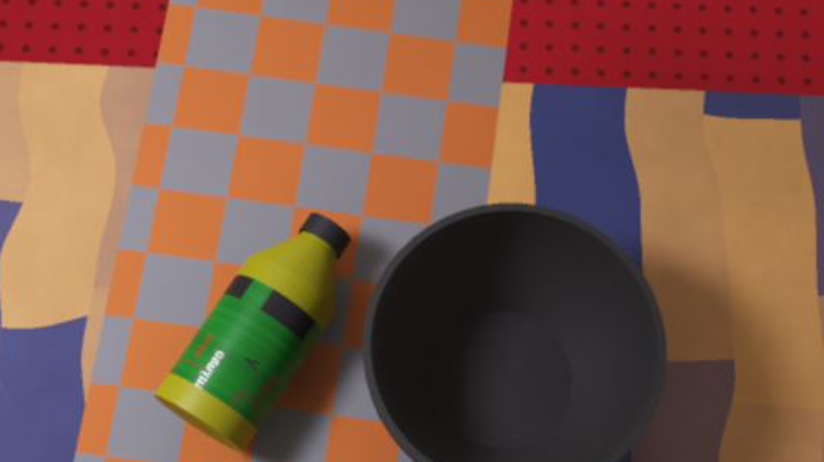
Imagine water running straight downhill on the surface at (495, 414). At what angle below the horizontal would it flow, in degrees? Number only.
0
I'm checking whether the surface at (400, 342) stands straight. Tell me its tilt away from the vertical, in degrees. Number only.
33
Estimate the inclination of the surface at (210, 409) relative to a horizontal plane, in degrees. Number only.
16
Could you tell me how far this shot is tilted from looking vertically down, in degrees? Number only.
20
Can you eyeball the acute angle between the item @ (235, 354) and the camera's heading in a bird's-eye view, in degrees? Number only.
28
